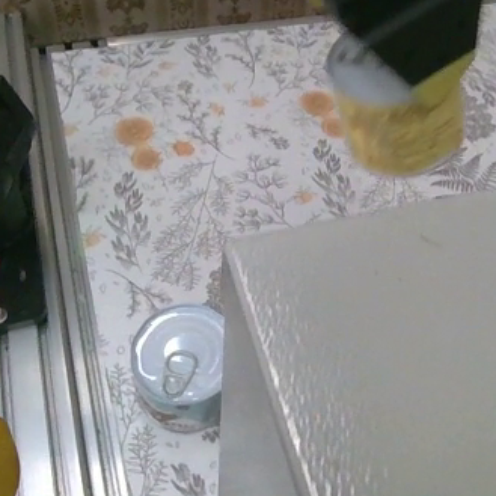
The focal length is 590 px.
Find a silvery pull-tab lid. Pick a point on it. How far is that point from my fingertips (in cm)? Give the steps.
Where the fingertips would meet: at (308, 440), depth ≈ 9.3 cm
Silvery pull-tab lid: at (359, 74), depth ≈ 28.0 cm
Forward = object depth − fingertip depth = 28.0 − 9.3 = 18.7 cm
Right of the fingertips ≈ 2.6 cm
Down from the fingertips ≈ -10.3 cm
Straight-line distance = √(forward² + right² + down²) = √(18.7² + 2.6² + (-10.3)²) = 21.5 cm
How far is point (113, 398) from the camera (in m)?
0.442
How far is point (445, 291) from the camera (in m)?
0.118
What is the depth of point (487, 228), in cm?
12.9
